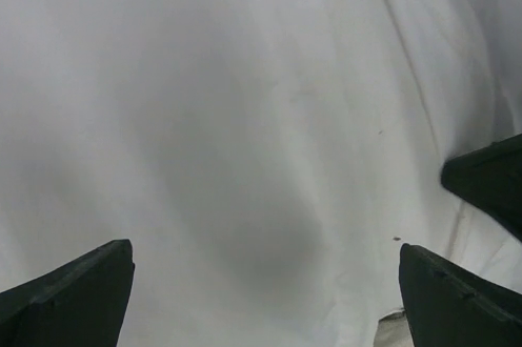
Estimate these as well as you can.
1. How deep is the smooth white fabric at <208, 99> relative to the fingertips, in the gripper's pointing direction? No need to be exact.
about 6 centimeters
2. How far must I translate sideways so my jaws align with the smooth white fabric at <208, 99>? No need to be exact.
left: 2 centimeters
